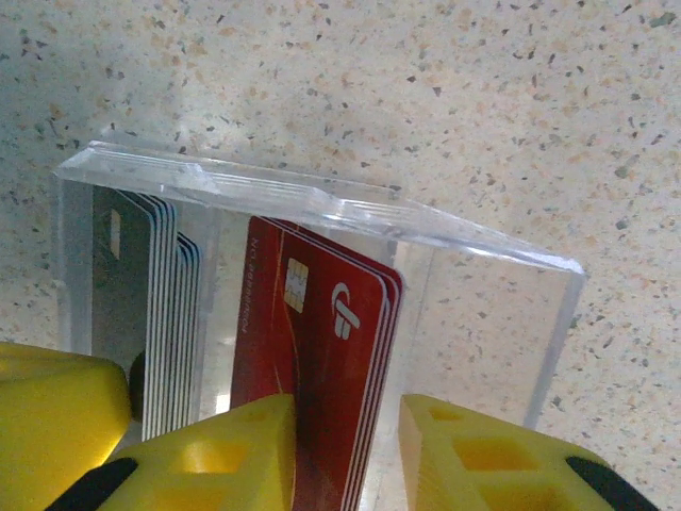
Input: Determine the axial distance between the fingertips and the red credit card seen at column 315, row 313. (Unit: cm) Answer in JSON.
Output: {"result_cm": 0.7}
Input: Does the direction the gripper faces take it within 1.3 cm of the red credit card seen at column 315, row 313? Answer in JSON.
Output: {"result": false}
